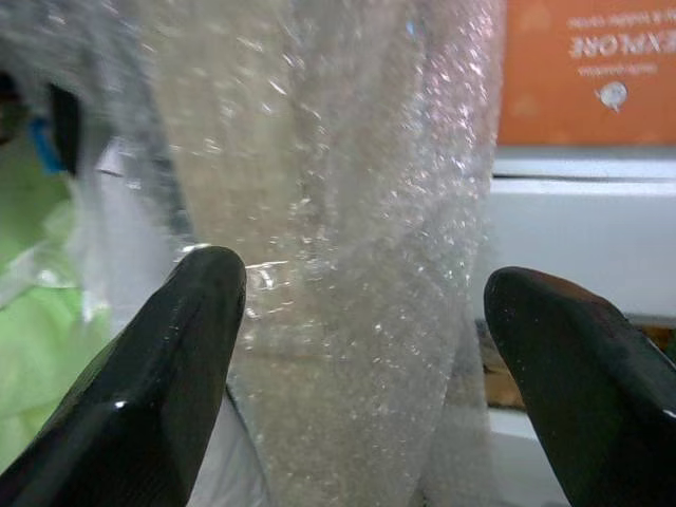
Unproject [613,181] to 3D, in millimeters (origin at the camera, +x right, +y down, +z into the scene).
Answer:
(221, -60, 349)

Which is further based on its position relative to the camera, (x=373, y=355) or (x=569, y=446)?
(x=373, y=355)

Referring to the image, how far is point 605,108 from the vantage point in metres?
0.325

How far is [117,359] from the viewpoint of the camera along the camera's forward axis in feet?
0.199

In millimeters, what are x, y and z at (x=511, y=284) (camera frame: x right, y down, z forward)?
(37, 6, 93)

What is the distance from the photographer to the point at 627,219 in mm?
343

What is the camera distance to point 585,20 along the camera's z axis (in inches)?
11.80

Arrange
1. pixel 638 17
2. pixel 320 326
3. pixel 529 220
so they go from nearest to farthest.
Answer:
pixel 320 326
pixel 638 17
pixel 529 220

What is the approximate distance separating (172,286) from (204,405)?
0.021 meters

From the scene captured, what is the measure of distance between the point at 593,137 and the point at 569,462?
0.337 metres

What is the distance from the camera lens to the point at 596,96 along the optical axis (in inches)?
12.70

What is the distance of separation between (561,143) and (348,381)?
0.965 feet

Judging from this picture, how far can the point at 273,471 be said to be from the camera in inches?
6.93

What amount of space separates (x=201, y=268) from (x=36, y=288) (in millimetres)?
602

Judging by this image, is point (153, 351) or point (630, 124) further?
point (630, 124)

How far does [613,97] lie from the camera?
32.0cm

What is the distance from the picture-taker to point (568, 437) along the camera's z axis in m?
0.072

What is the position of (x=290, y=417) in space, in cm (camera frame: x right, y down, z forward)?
(-1.8, 6.0, 15.9)

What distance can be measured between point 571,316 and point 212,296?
0.201 ft

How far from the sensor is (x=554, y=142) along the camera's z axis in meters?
0.348

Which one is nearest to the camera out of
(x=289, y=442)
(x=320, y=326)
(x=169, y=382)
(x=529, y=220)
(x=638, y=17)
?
(x=169, y=382)

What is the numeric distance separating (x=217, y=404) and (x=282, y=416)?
7.9cm

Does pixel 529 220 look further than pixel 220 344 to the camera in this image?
Yes
